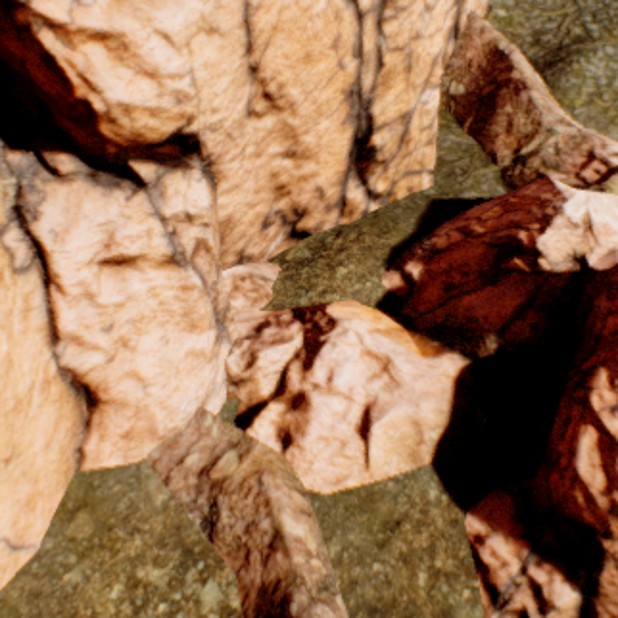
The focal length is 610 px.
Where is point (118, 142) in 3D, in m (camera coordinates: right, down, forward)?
(-4.46, -3.94, 14.08)

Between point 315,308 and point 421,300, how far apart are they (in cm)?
362

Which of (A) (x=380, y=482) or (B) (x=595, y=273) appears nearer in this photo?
(A) (x=380, y=482)

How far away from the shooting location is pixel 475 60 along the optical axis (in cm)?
2819

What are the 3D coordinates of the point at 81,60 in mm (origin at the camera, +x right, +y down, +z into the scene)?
(-4737, -5224, 12357)

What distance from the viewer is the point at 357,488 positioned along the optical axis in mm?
16643

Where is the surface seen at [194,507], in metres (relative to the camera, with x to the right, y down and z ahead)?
(-2.73, 4.67, 15.57)

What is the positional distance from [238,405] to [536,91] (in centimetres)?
1907

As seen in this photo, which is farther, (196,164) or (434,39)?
(434,39)

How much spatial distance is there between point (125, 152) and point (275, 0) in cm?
513

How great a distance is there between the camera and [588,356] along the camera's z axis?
16533mm

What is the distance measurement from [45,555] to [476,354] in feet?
39.5

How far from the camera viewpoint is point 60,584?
1411cm

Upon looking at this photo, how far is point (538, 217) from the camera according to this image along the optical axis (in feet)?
64.3

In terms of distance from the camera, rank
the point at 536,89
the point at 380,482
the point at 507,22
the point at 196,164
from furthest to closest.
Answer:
the point at 507,22 → the point at 536,89 → the point at 380,482 → the point at 196,164

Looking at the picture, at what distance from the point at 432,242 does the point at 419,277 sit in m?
1.51

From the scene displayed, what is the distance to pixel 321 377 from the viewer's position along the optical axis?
57.2 feet

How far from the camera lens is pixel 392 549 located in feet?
51.5

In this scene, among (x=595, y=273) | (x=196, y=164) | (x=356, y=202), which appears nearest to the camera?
(x=196, y=164)

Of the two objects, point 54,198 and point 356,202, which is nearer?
point 54,198

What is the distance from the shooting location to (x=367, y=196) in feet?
74.3

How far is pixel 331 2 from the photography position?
50.0 ft

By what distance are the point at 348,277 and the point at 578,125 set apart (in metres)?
13.6
